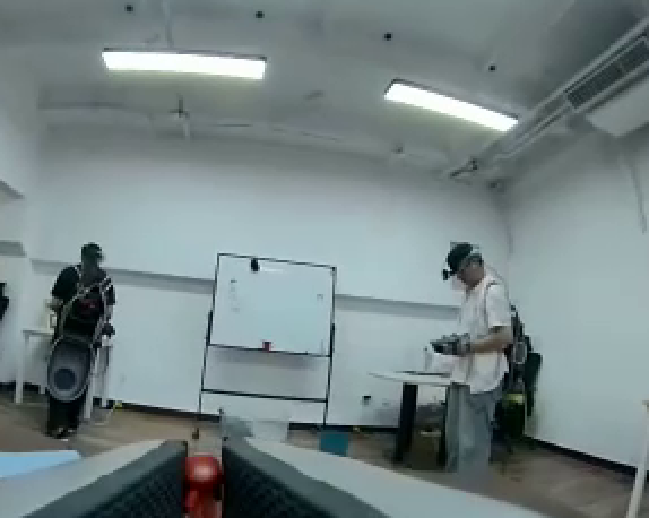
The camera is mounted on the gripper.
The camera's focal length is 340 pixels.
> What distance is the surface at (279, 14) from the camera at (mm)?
2453mm, roughly.
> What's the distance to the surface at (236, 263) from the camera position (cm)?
It's about 316.9cm away.
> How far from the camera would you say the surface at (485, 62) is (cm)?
I'd estimate 292.0cm.
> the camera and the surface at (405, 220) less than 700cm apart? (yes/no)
yes
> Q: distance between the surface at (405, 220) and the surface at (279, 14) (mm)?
Close to 2524mm.
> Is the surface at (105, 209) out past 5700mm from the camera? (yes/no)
no
